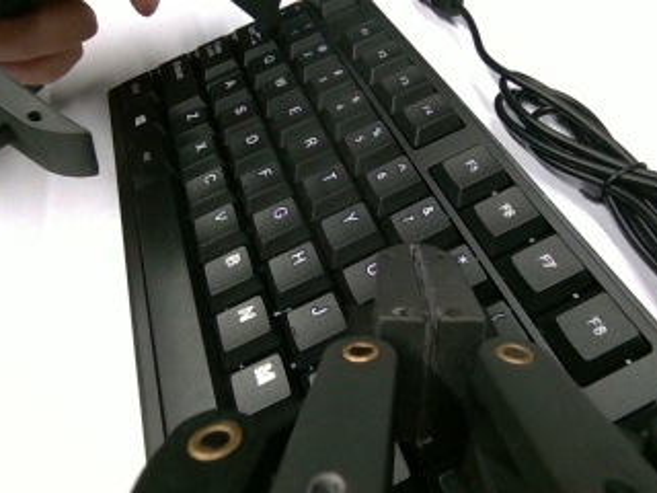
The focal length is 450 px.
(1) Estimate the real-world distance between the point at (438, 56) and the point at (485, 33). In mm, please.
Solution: 25 millimetres
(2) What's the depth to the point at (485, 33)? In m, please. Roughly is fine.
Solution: 0.20 metres
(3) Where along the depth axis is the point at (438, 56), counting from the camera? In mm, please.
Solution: 196 millimetres
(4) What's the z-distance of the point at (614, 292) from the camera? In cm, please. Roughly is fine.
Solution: 10 centimetres
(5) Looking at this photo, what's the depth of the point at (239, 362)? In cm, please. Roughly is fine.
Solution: 12 centimetres
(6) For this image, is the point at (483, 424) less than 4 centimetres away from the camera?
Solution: nope
